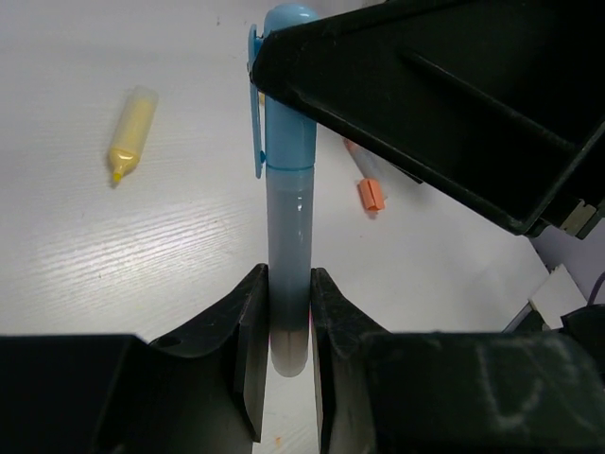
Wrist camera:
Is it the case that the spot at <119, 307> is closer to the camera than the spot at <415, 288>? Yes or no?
Yes
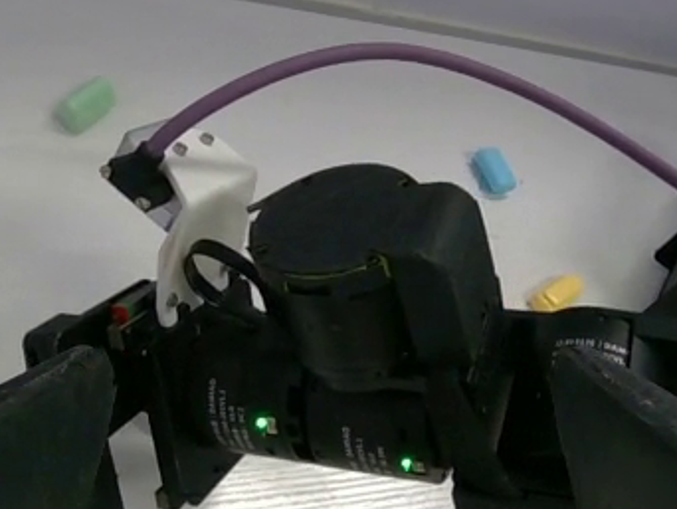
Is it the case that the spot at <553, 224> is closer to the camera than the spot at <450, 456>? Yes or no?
No
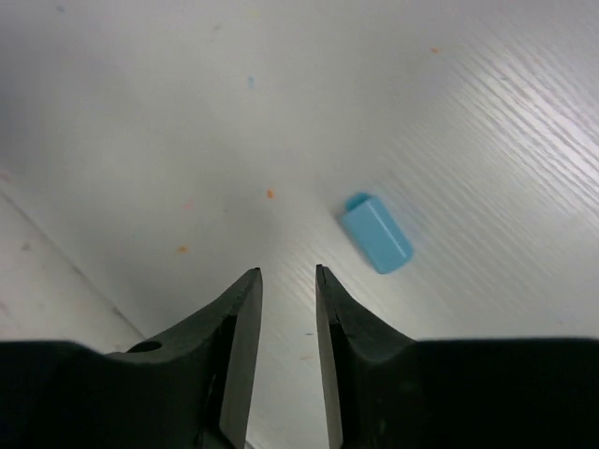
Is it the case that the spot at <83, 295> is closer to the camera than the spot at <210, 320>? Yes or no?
No
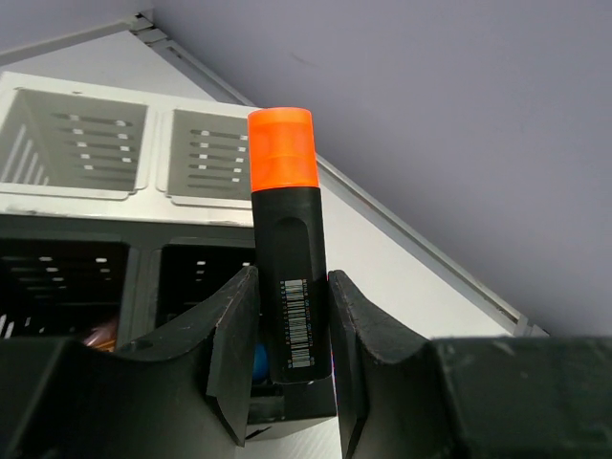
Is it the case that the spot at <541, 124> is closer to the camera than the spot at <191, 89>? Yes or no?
Yes
